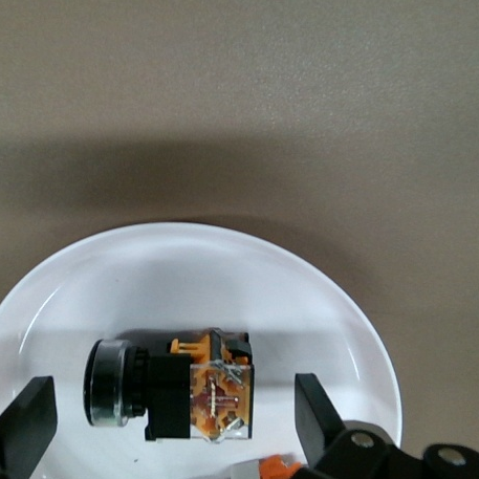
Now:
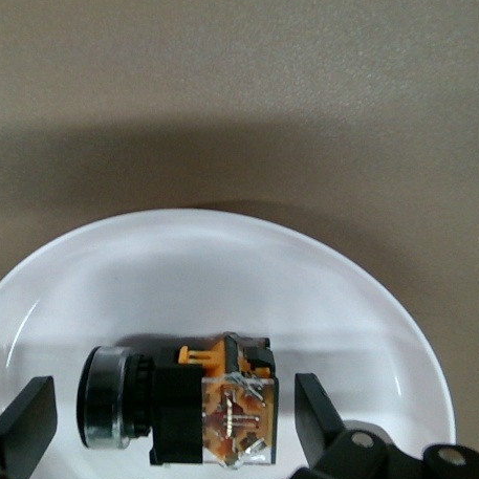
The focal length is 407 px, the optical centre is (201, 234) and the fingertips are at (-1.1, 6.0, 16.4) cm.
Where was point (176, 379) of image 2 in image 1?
[168, 366]
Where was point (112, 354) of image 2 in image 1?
[113, 346]
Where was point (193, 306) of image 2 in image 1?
[183, 304]
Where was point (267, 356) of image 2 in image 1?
[246, 347]
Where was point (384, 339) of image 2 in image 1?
[344, 332]
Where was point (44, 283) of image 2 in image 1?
[54, 285]
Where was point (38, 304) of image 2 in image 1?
[47, 303]
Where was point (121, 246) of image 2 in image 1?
[121, 253]
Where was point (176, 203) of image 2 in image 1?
[170, 217]
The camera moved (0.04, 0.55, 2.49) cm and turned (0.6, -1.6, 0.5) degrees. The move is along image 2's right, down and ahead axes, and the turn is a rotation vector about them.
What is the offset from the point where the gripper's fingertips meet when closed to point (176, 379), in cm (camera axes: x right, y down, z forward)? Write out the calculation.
Match in image 1: (168, 366)
Lens distortion: small
With the camera's turn undone = (168, 366) rotated by (-0.6, 1.6, -0.5) degrees = (180, 371)
Parallax in y = 371 - 379 = -8 px, too small to triangulate
Estimated depth ≈ 13.7 cm
Right of the camera = (x - centre x) · depth / focal length = (176 - 201) · 13.7 / 407 = -0.8 cm
Down from the camera = (y - centre y) · depth / focal length = (379 - 234) · 13.7 / 407 = 4.9 cm
Offset = (right, down, depth) - fingertips = (-0.8, 4.9, 13.7) - (-1.1, 6.0, 16.4) = (0.3, -1.1, -2.7) cm
Between the fingers? maybe
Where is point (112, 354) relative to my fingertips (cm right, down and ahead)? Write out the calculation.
Match in image 1: (113, 346)
Lens distortion: small
With the camera's turn undone = (113, 346) rotated by (-0.6, 1.6, -0.5) degrees = (126, 351)
Parallax in x = 126 - 112 = 14 px
Pixels from centre = 126 - 201 = -75 px
Depth = (focal length · move right - pixels from centre · move ahead) / parallax = (407 · 0.04 - (-75) · 2.49) / 14 = (16.28 - (-186.75)) / 14 = 203.03 / 14 = 14.5 cm
Right of the camera = (x - centre x) · depth / focal length = (112 - 201) · 14.5 / 407 = -3.2 cm
Down from the camera = (y - centre y) · depth / focal length = (354 - 234) · 14.5 / 407 = 4.3 cm
Offset = (right, down, depth) - fingertips = (-3.2, 4.3, 14.5) - (-1.1, 6.0, 16.4) = (-2.1, -1.7, -1.9) cm
Between the fingers? no
